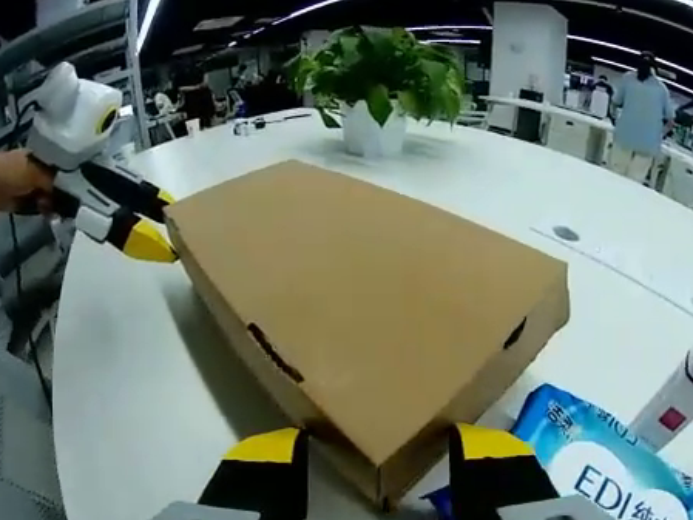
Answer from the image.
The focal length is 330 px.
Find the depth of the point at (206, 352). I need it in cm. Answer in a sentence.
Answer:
Measured from the camera, the point at (206, 352) is 24.1 centimetres away.
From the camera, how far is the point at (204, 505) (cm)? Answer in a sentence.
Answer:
The estimated depth of the point at (204, 505) from the camera is 5.7 centimetres.
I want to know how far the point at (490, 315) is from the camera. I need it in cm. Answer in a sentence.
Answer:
The z-distance from the camera to the point at (490, 315) is 12.5 centimetres.
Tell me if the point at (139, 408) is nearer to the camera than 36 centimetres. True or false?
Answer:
True
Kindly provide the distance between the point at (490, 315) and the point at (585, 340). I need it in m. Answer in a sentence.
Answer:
The estimated distance from the point at (585, 340) to the point at (490, 315) is 0.173 metres.
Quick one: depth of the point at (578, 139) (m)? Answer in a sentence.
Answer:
From the lens, the point at (578, 139) is about 2.220 metres away.
